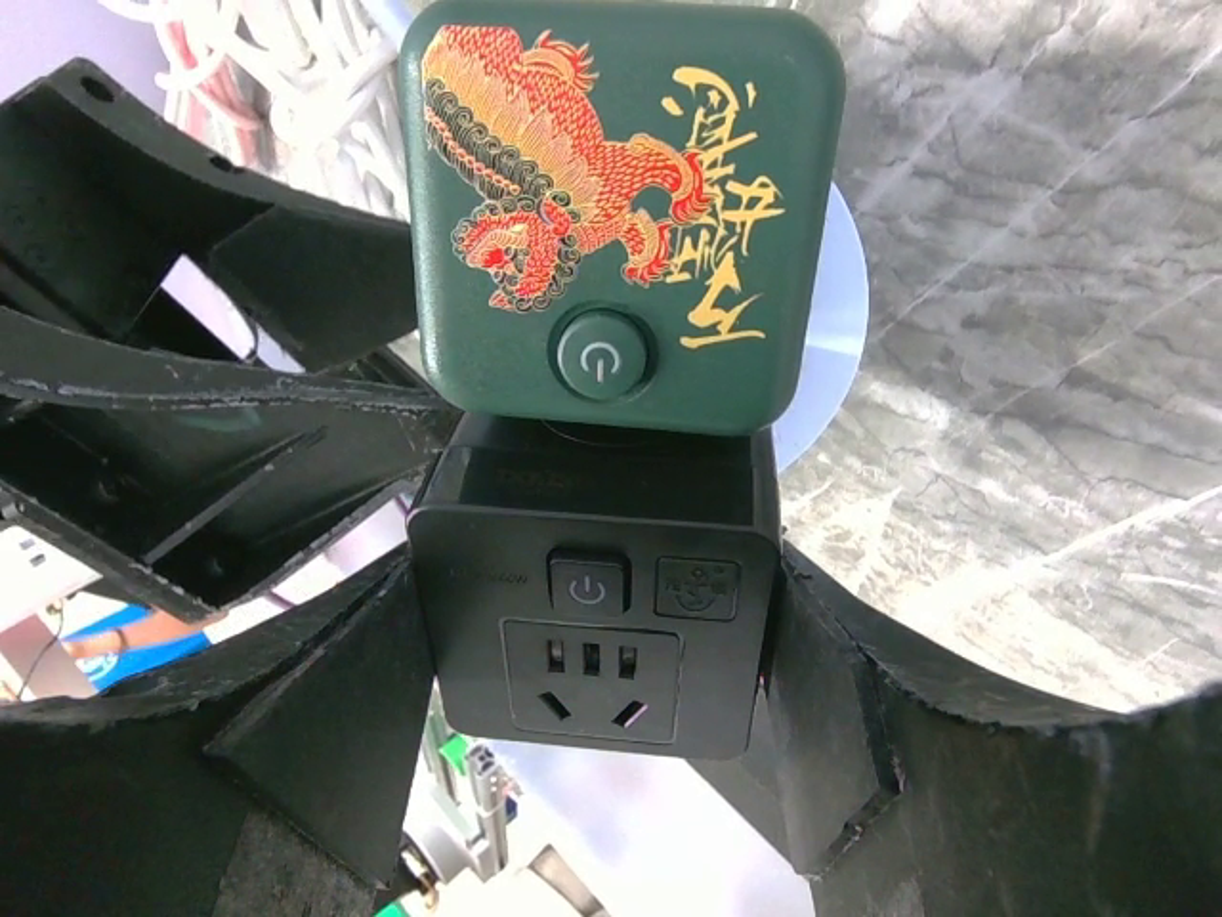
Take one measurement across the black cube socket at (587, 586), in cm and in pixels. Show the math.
Physical size ≈ 5.7 cm
Opposite edges: (417, 576), (772, 597)
Size in pixels = √((772 - 417)² + (597 - 576)²) = 356 px
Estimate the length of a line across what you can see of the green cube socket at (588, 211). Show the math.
Physical size ≈ 5.4 cm
Opposite edges: (411, 200), (821, 227)
Size in pixels = √((821 - 411)² + (227 - 200)²) = 411 px
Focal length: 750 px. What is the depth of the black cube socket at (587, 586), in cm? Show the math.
Distance = focal length · physical size / size in pixels = 750 · 5.7 / 356 = 12.0 cm
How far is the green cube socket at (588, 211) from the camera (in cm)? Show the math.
Distance = focal length · physical size / size in pixels = 750 · 5.4 / 411 = 9.9 cm
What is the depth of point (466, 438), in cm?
12.8
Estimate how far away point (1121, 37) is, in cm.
14.2
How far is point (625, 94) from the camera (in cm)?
9.1
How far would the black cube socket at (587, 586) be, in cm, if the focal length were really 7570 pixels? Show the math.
Distance = focal length · physical size / size in pixels = 7570 · 5.7 / 356 = 121.2 cm
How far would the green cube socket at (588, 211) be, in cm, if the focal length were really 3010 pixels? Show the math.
Distance = focal length · physical size / size in pixels = 3010 · 5.4 / 411 = 39.5 cm
